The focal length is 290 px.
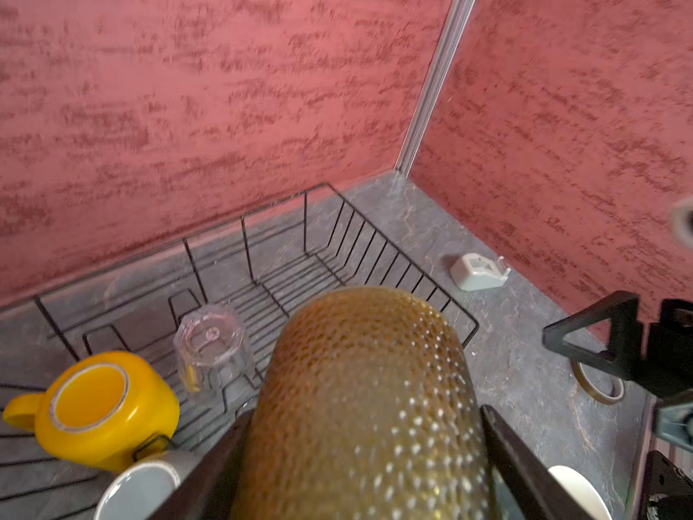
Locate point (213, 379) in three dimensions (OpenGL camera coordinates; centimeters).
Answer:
(-13.6, -11.5, -31.2)

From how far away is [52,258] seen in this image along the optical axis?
41.6 centimetres

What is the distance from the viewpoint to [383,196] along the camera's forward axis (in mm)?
733

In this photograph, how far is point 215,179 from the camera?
1.626 ft

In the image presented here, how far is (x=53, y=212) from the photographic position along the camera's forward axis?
0.38 m

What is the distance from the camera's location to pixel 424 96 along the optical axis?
0.72 metres

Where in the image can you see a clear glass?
[214,346]

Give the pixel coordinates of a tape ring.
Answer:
(599, 387)

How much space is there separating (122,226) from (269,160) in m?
0.24

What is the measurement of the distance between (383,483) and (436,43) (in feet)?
2.59

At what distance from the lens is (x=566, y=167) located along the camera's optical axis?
572 mm

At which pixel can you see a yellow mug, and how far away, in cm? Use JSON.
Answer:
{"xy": [100, 410], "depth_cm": 24.9}

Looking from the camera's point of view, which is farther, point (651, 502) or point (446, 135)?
point (446, 135)

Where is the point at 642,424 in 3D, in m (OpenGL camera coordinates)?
(0.519, -0.269, -0.476)

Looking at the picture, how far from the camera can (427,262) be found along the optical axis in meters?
0.62

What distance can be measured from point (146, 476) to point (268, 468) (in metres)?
0.23

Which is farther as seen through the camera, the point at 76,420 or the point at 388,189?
the point at 388,189

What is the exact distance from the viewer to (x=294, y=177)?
61.5cm

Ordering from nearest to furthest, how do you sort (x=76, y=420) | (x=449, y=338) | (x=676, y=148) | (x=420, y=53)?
(x=449, y=338), (x=76, y=420), (x=676, y=148), (x=420, y=53)
